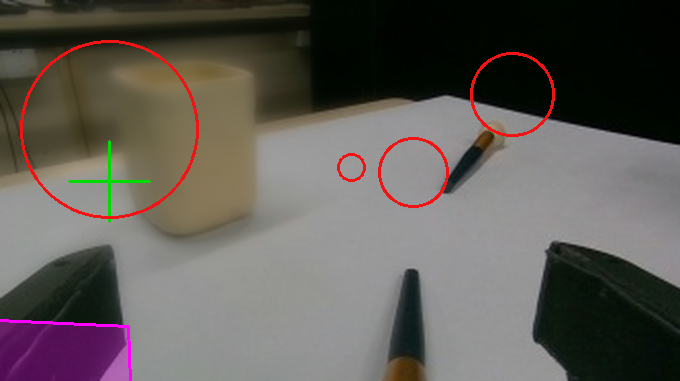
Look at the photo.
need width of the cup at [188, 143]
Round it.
approximately 9 cm
